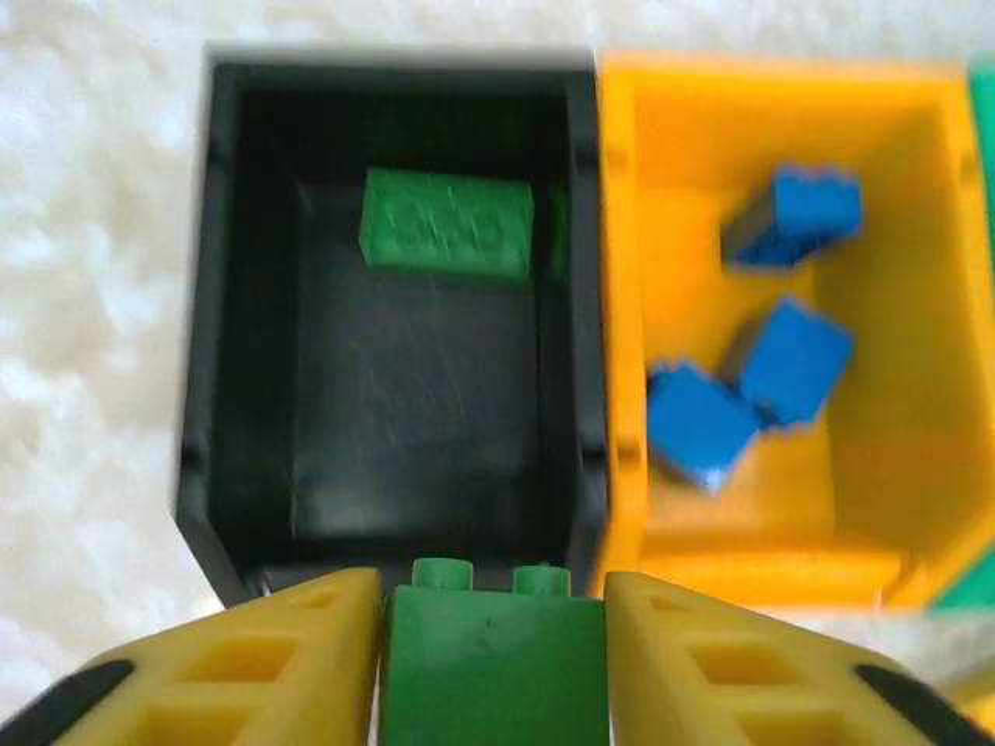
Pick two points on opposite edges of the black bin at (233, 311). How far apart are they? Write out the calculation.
Physical size ≈ 11.7 cm
Edge pixels: (192, 328), (600, 328)
Size in the image = 600 - 192 = 408 px
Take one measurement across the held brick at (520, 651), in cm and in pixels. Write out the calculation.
Physical size ≈ 3.0 cm
Edge pixels: (387, 651), (605, 651)
Size in the image = 605 - 387 = 218 px
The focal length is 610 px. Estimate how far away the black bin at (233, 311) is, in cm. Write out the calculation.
Distance = focal length × physical size / size in the image = 610 × 11.7 / 408 = 17.5 cm
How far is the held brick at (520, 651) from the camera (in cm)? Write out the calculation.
Distance = focal length × physical size / size in the image = 610 × 3.0 / 218 = 8.4 cm
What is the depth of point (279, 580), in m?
0.198
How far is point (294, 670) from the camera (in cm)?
6.3
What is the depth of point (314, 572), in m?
0.198
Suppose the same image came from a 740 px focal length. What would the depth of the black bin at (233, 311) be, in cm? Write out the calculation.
Distance = focal length × physical size / size in the image = 740 × 11.7 / 408 = 21.2 cm
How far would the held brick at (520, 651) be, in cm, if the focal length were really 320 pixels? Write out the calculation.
Distance = focal length × physical size / size in the image = 320 × 3.0 / 218 = 4.4 cm
